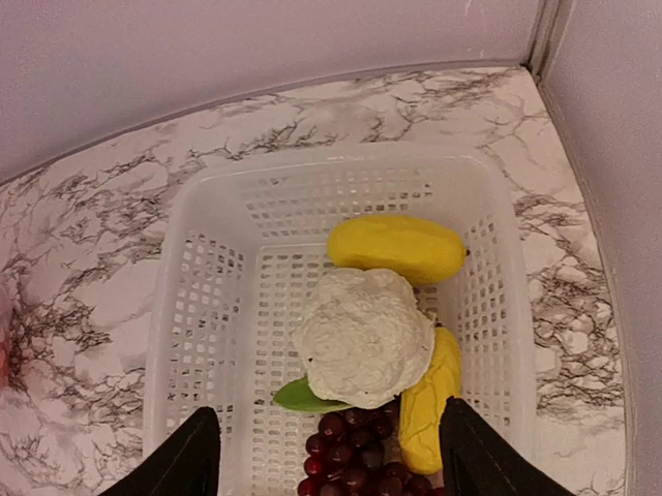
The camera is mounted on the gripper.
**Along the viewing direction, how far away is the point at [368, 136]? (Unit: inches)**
15.5 inches

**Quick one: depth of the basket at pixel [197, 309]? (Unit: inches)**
11.1 inches

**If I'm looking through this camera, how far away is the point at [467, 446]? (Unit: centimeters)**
7.3 centimeters

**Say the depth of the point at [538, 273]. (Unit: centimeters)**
30.3 centimeters

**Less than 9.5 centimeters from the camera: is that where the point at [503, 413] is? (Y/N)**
N

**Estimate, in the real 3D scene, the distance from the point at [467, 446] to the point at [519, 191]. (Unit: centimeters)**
33.2 centimeters

